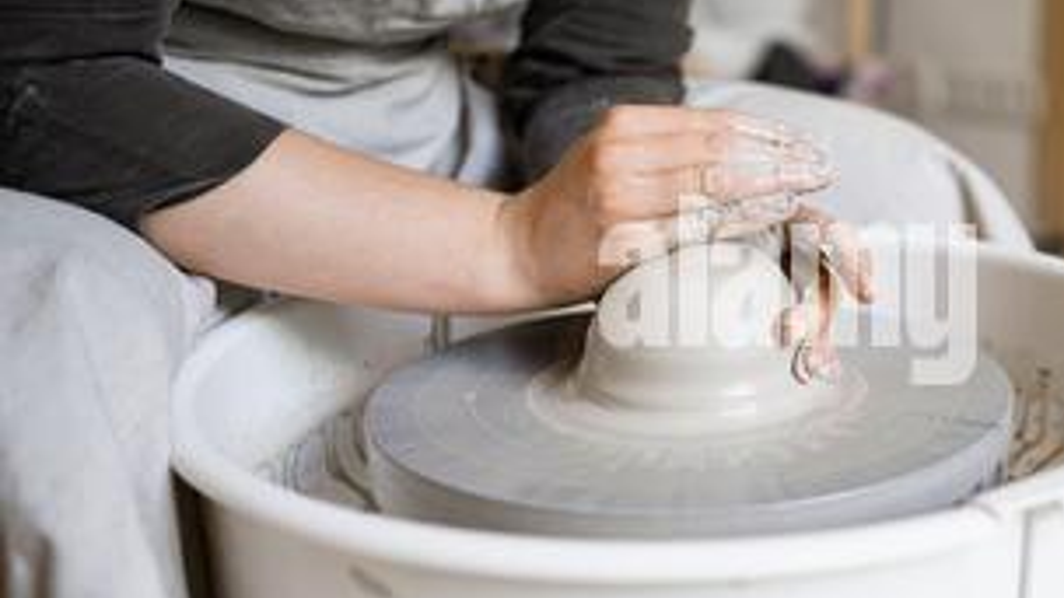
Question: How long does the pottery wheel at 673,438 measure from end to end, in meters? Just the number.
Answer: 0.300

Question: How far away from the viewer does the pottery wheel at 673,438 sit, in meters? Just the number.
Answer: 1.153

